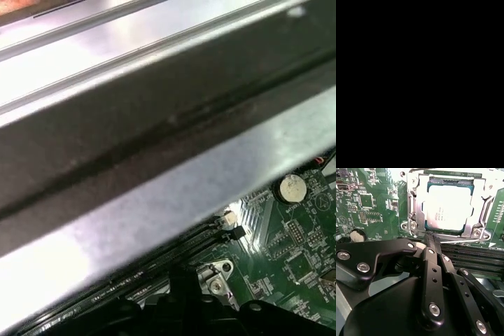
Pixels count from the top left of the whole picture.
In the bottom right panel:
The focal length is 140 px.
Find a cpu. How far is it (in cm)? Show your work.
Pixel: (449, 207)
Endpoints: (425, 204), (472, 210)
Size in pixels = √((472 - 425)² + (210 - 204)²) = 47 px
Actual size ≈ 4.7 cm
Distance from the camera = focal length · actual size / size in pixels = 140 · 4.7 / 47 = 14.0 cm
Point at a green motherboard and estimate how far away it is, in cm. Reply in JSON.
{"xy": [364, 202], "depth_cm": 16.2}
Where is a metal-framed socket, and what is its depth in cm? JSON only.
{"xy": [413, 207], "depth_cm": 14.6}
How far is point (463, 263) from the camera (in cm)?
17.8
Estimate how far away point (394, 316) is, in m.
0.059
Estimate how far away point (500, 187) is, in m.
0.123
